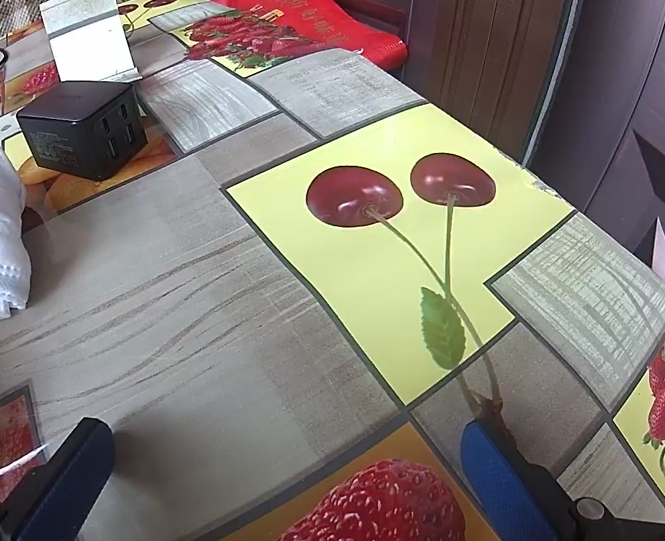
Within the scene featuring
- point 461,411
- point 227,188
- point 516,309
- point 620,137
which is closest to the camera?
point 461,411

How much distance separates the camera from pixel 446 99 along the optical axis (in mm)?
345

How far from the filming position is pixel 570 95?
34.2 centimetres

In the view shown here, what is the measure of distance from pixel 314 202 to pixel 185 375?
0.282 feet

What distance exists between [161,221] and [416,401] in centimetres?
12.1

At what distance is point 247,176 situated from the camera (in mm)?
178

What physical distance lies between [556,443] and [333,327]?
0.082m

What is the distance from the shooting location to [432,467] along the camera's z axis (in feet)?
0.340

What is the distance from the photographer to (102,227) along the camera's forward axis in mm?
158

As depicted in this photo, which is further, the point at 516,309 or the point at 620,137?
the point at 620,137

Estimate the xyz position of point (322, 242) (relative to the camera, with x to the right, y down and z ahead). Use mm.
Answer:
(-4, -10, 153)

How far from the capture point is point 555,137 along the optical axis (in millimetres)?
379

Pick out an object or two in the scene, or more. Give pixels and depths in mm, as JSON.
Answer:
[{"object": "tablecloth", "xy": [186, 317], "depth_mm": 131}]

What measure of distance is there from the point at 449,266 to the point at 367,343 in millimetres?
45

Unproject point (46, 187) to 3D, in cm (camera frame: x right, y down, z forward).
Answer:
(-14.7, -4.7, 17.6)

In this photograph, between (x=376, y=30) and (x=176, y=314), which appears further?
(x=376, y=30)

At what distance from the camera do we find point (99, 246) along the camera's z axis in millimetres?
151

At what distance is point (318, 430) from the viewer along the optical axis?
0.109 meters
